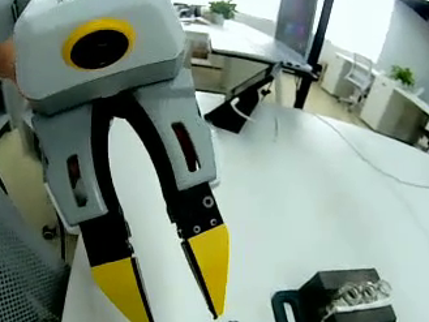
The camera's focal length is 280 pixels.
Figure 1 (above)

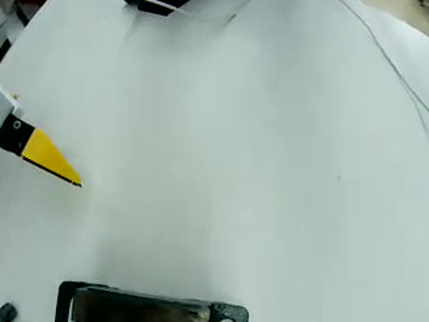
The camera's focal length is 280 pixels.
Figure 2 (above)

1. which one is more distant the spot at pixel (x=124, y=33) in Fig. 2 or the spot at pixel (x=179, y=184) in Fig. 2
spot at pixel (x=124, y=33) in Fig. 2
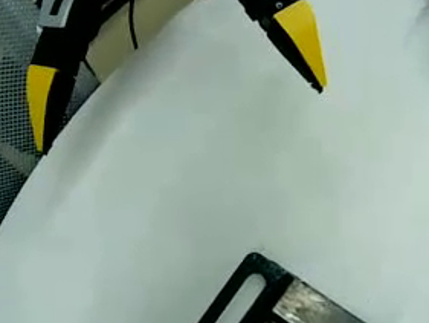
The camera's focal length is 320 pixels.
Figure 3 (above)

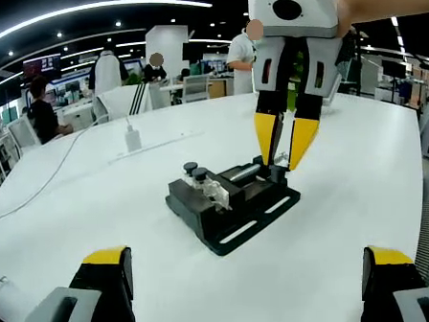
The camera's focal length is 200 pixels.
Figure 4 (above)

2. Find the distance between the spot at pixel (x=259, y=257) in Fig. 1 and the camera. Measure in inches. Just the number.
10.6
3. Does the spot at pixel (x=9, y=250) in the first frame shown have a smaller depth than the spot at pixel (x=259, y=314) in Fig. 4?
No
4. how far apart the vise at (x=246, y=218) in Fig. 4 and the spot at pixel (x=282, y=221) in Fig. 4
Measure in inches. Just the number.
1.8
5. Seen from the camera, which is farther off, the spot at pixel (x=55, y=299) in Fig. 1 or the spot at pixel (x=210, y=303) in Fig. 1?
spot at pixel (x=55, y=299) in Fig. 1
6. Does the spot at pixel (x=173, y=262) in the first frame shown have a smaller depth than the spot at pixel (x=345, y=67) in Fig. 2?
Yes
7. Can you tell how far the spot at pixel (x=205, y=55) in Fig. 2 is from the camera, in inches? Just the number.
10.9
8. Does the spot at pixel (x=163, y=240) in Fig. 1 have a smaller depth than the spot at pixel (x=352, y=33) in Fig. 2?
Yes
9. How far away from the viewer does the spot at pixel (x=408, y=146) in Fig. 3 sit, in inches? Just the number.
7.9
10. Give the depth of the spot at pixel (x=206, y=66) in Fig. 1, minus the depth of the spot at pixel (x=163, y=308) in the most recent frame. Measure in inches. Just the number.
138.4
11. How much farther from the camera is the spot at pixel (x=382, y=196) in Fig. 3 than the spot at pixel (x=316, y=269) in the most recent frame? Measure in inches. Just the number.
1.2
